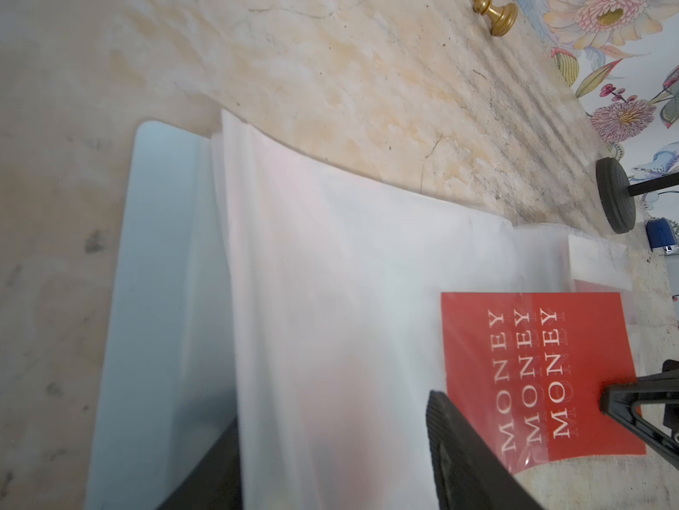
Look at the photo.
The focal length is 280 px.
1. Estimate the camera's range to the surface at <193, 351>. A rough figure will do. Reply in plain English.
Depth: 94mm.
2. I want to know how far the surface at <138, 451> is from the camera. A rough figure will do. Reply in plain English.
Roughly 83mm from the viewpoint.
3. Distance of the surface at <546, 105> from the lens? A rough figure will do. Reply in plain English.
About 329mm.
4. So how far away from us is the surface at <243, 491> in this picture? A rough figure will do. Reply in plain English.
That's 79mm.
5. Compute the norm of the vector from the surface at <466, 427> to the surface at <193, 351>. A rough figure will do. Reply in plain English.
Estimated: 84mm.
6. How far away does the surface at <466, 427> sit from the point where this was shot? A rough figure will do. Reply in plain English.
Approximately 76mm.
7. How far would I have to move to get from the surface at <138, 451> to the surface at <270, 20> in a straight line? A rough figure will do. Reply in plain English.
I get 160mm.
